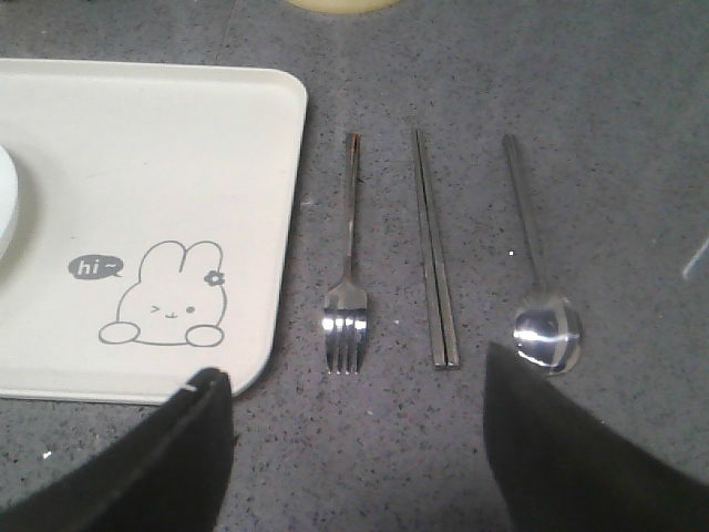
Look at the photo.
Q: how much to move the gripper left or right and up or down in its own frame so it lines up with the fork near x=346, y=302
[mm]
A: 7 millimetres left, 65 millimetres down.
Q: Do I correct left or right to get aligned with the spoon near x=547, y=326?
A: Right.
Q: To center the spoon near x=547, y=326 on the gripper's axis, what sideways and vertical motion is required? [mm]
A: 105 millimetres right, 74 millimetres down.
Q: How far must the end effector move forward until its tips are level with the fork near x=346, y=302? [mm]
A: About 185 millimetres.
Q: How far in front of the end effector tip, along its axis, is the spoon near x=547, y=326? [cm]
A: About 17.4 centimetres.
